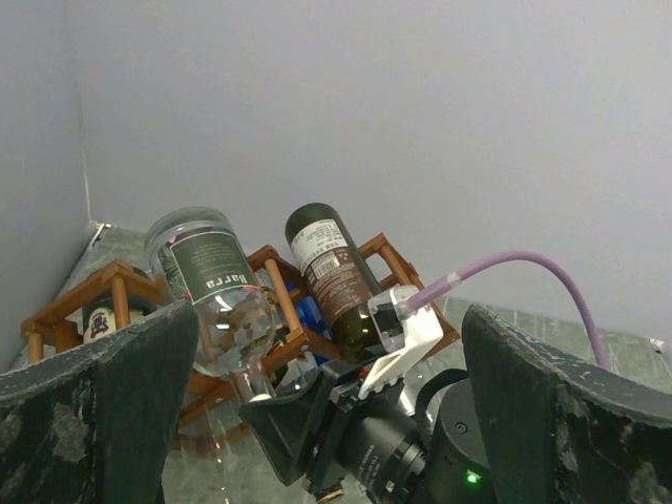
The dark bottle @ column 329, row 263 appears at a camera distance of 50.0 centimeters.
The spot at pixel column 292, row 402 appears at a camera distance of 32.7 centimeters.
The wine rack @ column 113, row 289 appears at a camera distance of 43.2 centimeters.
